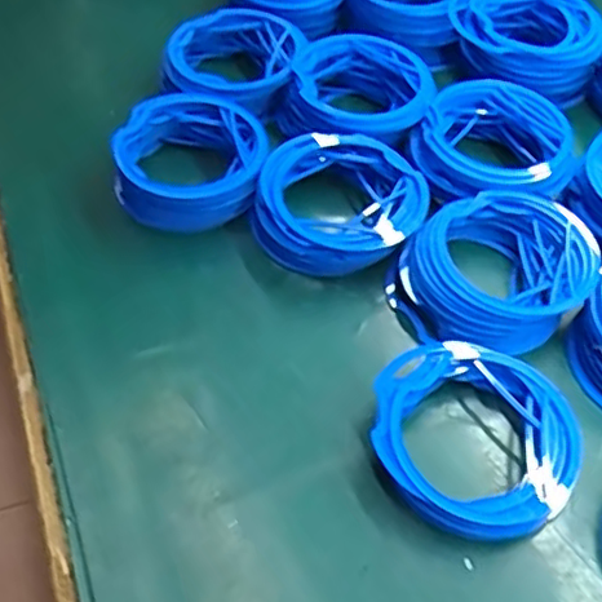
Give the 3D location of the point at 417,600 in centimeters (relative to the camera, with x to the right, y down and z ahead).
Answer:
(5.4, 13.9, 34.9)

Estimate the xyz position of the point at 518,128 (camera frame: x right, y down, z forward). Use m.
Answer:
(0.151, -0.120, 0.516)

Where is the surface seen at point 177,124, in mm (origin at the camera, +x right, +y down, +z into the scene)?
(-84, -121, 513)

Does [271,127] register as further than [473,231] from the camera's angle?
Yes

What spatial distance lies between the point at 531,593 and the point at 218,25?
43.6 centimetres

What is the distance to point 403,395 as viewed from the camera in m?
0.387

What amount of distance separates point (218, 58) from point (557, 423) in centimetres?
37.9

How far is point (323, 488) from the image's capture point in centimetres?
37.8

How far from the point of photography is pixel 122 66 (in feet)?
4.408

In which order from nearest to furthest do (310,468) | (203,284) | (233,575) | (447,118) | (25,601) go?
(233,575) → (310,468) → (203,284) → (447,118) → (25,601)

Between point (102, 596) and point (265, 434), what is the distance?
4.28 inches

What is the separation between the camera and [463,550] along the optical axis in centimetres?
36.1

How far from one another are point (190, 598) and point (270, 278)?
0.190 meters

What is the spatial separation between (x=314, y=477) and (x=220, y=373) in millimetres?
77

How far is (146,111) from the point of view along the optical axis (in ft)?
1.602

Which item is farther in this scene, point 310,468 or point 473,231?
point 473,231

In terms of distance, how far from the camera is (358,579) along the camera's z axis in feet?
1.158

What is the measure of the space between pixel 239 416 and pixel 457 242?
0.594 feet

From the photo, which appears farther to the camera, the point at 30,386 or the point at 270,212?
the point at 270,212

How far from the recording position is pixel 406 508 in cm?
37.0

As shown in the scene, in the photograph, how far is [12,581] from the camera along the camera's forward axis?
108.9 cm

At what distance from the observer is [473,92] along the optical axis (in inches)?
20.35

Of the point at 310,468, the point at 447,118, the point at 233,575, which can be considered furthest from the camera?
the point at 447,118
